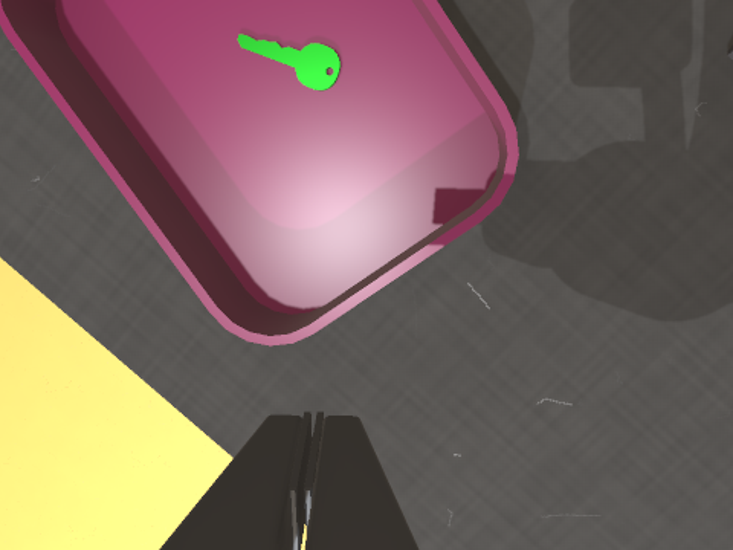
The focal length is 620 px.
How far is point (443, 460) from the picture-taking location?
0.348 meters

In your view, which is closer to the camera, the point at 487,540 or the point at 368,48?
the point at 368,48

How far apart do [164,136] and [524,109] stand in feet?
0.612

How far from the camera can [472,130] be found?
0.311m

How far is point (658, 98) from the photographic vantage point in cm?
30.0

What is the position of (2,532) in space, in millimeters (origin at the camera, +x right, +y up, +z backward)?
(-690, -488, -1195)

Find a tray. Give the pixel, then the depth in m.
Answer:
[277, 147], 0.324 m

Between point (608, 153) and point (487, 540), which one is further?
point (487, 540)

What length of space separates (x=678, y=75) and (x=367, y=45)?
151 millimetres

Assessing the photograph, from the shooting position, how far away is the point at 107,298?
1.165 ft

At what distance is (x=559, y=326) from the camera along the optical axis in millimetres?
326

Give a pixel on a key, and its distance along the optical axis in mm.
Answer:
(303, 60), 311 mm

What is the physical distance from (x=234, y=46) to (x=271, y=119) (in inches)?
1.59

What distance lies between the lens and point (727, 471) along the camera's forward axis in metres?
0.329

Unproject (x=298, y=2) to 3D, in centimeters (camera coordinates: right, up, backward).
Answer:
(-3.4, 13.5, -31.0)

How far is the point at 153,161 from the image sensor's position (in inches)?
13.15

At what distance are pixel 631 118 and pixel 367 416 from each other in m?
0.207

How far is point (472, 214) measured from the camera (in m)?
0.276
